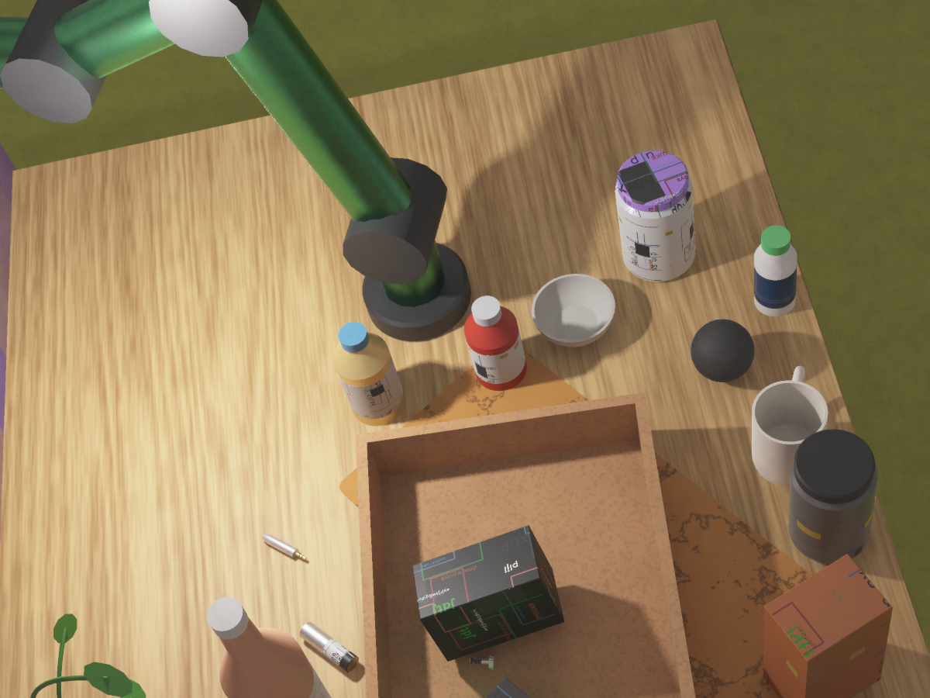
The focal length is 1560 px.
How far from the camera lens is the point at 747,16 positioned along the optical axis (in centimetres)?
286.7

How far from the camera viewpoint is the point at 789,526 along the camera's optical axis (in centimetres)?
154.3

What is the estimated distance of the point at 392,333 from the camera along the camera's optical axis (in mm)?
1754

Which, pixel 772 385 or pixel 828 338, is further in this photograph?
pixel 828 338

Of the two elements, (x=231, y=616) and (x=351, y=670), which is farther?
(x=351, y=670)

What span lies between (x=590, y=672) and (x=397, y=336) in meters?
0.455

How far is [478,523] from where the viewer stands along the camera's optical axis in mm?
1616

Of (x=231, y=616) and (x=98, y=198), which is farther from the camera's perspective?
(x=98, y=198)

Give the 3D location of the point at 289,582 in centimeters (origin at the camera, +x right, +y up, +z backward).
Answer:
(-18.2, -24.2, -161.6)

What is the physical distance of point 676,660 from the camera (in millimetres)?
1425

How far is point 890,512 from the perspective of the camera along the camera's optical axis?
227.9 cm

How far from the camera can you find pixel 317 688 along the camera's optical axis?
1400 millimetres

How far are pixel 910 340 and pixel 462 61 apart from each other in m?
0.997

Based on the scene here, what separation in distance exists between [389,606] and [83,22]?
644 mm

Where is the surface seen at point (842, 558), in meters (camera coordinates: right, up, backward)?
(0.329, -0.182, -1.361)

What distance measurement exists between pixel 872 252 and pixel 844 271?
0.058 m

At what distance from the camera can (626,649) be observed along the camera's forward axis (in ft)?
4.970
